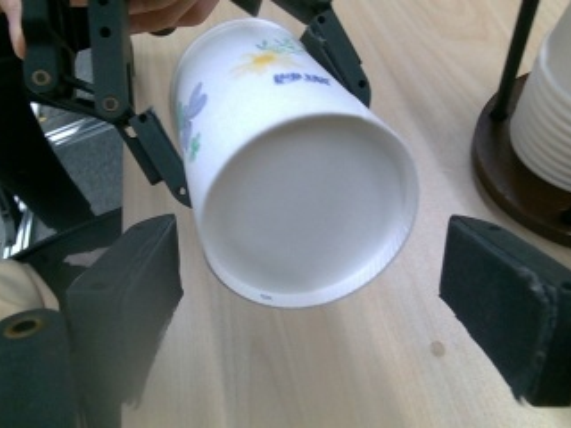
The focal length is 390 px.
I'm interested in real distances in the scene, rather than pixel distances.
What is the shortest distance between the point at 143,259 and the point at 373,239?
0.057 m

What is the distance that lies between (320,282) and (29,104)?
376 millimetres

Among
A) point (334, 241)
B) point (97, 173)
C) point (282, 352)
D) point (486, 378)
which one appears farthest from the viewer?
point (97, 173)

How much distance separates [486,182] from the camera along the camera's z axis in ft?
0.639

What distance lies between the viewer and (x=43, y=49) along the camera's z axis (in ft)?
0.389

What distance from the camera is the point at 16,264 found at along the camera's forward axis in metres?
0.337

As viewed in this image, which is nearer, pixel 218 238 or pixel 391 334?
pixel 218 238

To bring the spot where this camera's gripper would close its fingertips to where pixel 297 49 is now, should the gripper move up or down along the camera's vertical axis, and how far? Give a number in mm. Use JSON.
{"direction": "up", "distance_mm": 56}

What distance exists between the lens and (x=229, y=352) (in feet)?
0.619

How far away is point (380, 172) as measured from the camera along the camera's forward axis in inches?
3.61

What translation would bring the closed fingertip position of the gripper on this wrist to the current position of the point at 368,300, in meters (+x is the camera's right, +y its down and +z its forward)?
(0.033, 0.035, 0.073)

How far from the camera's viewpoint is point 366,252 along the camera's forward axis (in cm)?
10.2

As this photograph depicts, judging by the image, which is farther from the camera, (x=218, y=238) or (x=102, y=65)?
(x=102, y=65)

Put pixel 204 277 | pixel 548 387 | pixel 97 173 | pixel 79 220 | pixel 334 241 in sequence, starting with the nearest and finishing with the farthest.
pixel 548 387
pixel 334 241
pixel 204 277
pixel 79 220
pixel 97 173

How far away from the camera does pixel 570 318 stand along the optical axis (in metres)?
0.065

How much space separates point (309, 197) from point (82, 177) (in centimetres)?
125.7

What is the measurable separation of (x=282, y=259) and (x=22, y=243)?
4.028ft

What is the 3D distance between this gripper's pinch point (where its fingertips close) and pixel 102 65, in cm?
8.5

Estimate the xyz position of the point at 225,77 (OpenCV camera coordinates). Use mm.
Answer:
(-16, -36, 103)

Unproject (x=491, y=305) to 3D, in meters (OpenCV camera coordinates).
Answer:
(0.043, 0.019, 0.081)

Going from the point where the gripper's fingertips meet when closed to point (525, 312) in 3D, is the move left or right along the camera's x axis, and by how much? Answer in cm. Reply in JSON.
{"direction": "right", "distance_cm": 3.8}

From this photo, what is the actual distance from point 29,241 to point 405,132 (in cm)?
116.4

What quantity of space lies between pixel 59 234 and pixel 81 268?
0.092 meters

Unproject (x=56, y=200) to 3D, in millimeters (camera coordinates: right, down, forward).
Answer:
(-265, -16, 439)

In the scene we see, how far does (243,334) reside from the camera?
0.191 meters

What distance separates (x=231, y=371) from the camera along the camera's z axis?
0.184m

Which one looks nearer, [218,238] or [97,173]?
[218,238]
